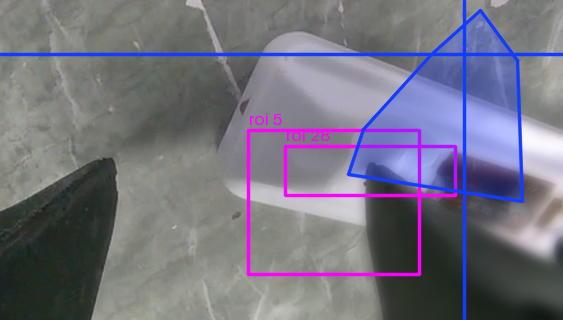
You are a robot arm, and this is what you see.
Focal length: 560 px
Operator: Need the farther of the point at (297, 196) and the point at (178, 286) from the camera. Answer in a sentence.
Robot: Between the point at (297, 196) and the point at (178, 286), the object deeper in the scene is the point at (178, 286).
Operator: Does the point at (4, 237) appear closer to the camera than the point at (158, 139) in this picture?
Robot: yes
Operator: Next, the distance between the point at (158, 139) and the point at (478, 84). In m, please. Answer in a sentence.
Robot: A straight line from the point at (158, 139) to the point at (478, 84) would be 0.102 meters long.
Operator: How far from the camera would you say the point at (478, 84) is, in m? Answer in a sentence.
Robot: The camera is separated from the point at (478, 84) by 0.180 meters.
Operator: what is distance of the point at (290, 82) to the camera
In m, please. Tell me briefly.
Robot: The point at (290, 82) sits 0.142 meters from the camera.
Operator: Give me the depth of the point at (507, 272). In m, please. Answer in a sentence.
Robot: In this image, the depth of the point at (507, 272) is roughly 0.080 meters.
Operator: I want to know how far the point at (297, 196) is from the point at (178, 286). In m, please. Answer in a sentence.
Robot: distance from the point at (297, 196) to the point at (178, 286) is roughly 0.059 meters
